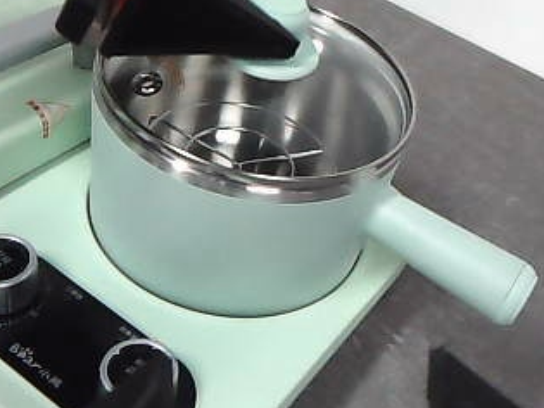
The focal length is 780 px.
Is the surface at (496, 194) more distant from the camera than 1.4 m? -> No
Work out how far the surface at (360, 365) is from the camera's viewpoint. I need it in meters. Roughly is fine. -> 0.45
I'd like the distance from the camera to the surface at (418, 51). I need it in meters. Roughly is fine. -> 0.72
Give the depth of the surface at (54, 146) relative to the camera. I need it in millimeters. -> 428
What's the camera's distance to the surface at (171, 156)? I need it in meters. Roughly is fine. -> 0.33
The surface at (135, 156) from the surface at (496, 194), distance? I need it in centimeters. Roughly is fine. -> 34
